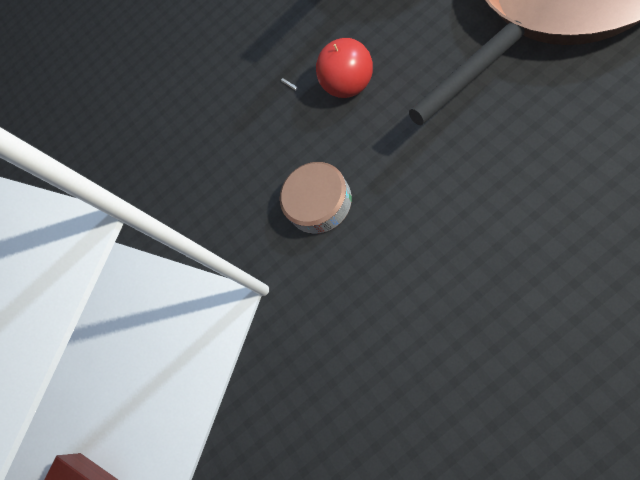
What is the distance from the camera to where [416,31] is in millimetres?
642

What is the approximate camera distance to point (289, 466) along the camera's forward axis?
506mm

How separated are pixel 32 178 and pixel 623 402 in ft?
2.864

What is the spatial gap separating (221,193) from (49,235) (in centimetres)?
29.9

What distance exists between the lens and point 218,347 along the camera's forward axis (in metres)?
0.572

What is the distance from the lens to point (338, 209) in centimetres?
55.4

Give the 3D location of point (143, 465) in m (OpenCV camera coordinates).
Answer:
(-0.206, 0.263, 0.552)

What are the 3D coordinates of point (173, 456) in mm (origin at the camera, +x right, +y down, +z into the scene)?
(-169, 249, 545)

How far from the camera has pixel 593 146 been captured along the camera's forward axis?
517mm

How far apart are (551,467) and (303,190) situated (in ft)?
1.252

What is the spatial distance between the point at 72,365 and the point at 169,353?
150mm

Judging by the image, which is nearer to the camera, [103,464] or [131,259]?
[103,464]

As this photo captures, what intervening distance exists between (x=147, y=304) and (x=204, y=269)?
0.292ft

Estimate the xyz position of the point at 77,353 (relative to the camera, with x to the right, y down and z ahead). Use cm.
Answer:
(-32.5, 15.2, 63.5)

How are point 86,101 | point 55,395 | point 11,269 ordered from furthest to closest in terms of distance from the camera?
point 86,101 → point 55,395 → point 11,269

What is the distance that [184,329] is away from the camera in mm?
595

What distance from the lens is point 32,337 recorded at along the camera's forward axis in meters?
0.344

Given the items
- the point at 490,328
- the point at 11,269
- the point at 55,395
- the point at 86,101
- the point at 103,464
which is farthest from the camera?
the point at 86,101

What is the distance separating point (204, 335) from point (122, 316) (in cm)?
13.1

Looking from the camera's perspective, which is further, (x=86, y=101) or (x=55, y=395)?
(x=86, y=101)

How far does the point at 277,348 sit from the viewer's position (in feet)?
1.820

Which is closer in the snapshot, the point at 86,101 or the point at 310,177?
the point at 310,177

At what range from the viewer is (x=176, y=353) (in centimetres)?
58.8
